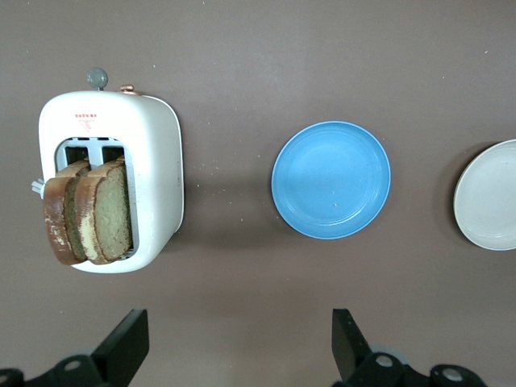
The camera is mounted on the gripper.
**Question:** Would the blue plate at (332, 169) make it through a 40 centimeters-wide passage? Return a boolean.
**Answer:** True

